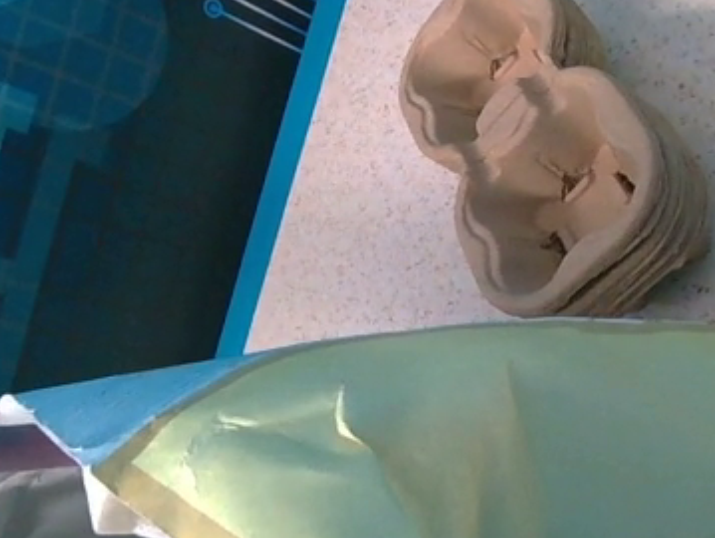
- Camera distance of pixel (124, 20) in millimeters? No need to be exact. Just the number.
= 736
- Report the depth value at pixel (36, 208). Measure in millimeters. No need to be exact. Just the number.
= 715
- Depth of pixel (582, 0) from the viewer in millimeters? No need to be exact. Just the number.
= 488
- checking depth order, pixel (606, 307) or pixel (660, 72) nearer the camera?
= pixel (606, 307)
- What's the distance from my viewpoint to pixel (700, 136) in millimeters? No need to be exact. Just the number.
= 387
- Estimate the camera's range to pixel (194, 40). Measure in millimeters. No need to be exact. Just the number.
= 769
